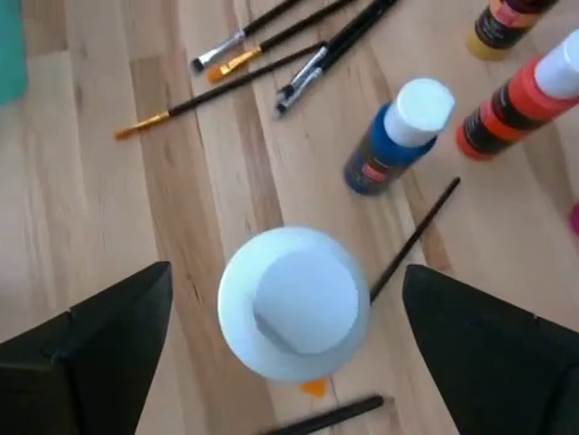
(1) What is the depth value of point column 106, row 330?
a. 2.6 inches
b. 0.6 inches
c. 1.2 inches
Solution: a. 2.6 inches
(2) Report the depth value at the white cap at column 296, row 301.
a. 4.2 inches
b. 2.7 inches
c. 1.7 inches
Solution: a. 4.2 inches
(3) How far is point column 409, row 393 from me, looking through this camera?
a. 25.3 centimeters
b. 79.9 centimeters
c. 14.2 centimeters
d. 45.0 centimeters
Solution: a. 25.3 centimeters
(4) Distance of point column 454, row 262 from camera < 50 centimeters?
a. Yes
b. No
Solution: a. Yes
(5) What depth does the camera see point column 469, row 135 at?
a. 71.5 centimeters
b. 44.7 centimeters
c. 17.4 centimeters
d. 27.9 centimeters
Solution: d. 27.9 centimeters
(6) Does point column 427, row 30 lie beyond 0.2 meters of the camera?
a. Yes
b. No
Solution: a. Yes
